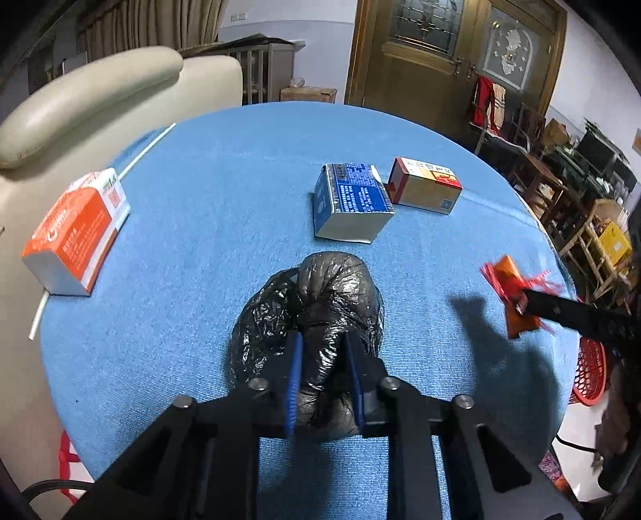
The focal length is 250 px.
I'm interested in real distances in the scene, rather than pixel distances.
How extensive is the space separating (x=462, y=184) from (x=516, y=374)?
0.314 m

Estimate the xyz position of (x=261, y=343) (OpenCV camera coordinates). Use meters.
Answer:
(-0.031, 0.037, 0.124)

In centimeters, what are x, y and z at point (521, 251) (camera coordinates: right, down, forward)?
(28.1, -3.2, 25.6)

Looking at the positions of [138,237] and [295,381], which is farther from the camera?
[138,237]

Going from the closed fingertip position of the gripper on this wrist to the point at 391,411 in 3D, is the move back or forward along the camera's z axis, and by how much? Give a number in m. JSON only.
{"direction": "back", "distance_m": 0.062}

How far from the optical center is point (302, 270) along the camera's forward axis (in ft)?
0.472

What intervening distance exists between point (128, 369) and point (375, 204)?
0.789ft

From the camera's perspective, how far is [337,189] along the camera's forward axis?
0.212 metres

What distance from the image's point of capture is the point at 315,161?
1.062 ft

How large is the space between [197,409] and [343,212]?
6.81 inches

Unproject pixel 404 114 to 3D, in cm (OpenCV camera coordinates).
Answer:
(88.2, -166.7, 206.4)

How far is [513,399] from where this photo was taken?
5.34 inches

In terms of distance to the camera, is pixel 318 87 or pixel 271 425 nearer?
pixel 271 425

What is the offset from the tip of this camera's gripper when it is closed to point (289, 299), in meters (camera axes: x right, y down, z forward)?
(-0.017, -0.020, 0.008)

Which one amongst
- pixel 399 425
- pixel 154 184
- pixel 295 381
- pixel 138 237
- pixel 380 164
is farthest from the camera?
pixel 380 164

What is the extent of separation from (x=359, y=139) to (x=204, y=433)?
0.462 metres

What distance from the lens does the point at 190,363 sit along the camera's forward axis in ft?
0.467

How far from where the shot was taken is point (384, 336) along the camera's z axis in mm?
169

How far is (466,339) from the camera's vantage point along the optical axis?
0.171 meters

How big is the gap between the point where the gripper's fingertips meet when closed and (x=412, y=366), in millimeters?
76

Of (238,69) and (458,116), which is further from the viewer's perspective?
(458,116)

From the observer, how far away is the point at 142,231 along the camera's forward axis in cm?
21.3

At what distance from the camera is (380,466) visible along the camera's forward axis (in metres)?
0.112

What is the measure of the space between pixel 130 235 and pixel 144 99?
0.416 meters

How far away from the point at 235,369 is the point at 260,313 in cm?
3.5

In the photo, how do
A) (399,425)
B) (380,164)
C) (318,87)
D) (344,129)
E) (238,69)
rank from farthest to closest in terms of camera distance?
(318,87) → (238,69) → (344,129) → (380,164) → (399,425)

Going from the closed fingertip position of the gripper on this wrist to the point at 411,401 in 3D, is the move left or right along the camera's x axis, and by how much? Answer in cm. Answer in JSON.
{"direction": "right", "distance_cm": 3.0}
